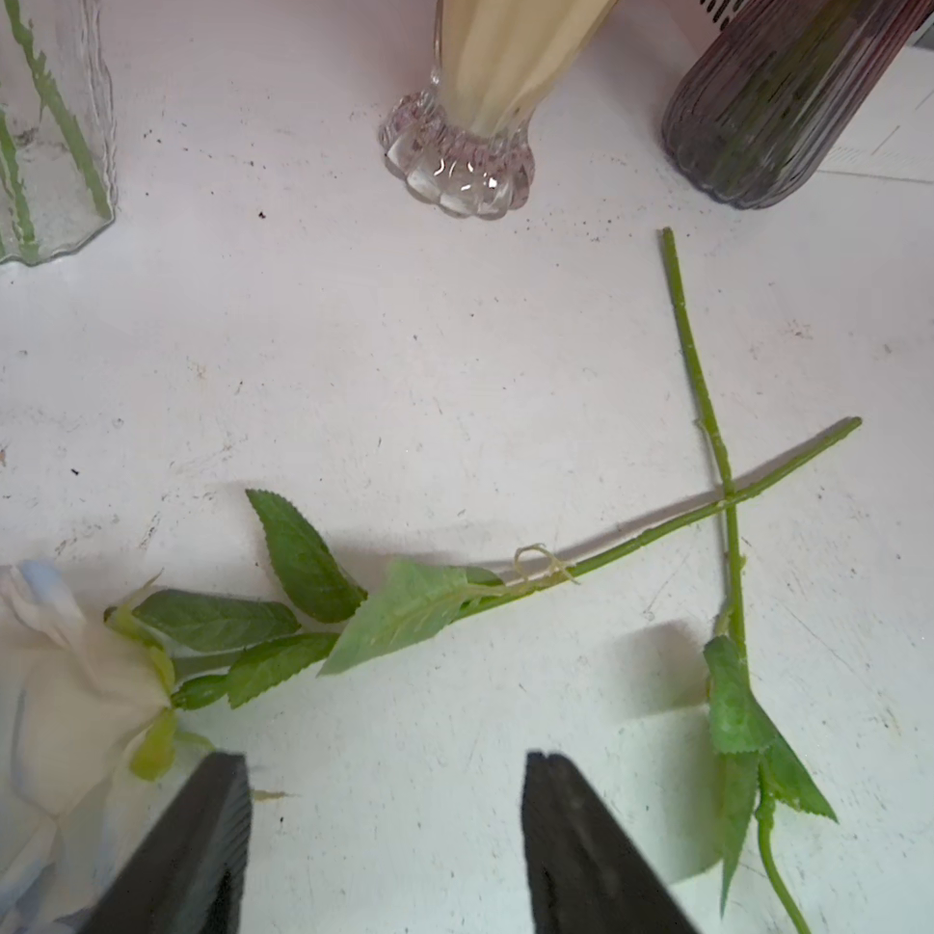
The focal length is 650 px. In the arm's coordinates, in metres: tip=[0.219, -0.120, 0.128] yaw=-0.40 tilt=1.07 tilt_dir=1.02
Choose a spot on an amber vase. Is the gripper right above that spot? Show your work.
Amber vase: pixel (503, 9)
Going straight down, the gripper lands at: (277, 833)
Offset right in the picture ~ 0.059 m
Offset up in the picture ~ 0.281 m
Picture right, in the arm's axes = (cos(yaw), sin(yaw)) = (cos(-0.40), sin(-0.40)) = (0.921, -0.389)
Picture up, in the arm's axes = (-sin(yaw), cos(yaw)) = (0.389, 0.921)
Move = offset right * picture right + offset up * picture up = 0.059 * (0.921, -0.389) + 0.281 * (0.389, 0.921) = (0.164, 0.236) m
Goal = tip + move = (0.219, -0.120) + (0.164, 0.236) = (0.383, 0.116) m
Distance to move = sqrt(0.164**2 + 0.236**2) = 0.287 m
Lined up (within 0.02 m)? 0.287 >= 0.02, so no
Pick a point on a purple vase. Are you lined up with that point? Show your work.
Purple vase: pixel (774, 89)
Going straight down, the gripper lands at: (277, 833)
Offset right in the picture ~ 0.257 m
Offset up in the picture ~ 0.360 m
Picture right, in the arm's axes = (cos(yaw), sin(yaw)) = (cos(-0.40), sin(-0.40)) = (0.921, -0.389)
Picture up, in the arm's axes = (-sin(yaw), cos(yaw)) = (0.389, 0.921)
Move = offset right * picture right + offset up * picture up = 0.257 * (0.921, -0.389) + 0.360 * (0.389, 0.921) = (0.377, 0.232) m
Goal = tip + move = (0.219, -0.120) + (0.377, 0.232) = (0.596, 0.112) m
Distance to move = sqrt(0.377**2 + 0.232**2) = 0.443 m
Lined up (within 0.02 m)? 0.443 >= 0.02, so no
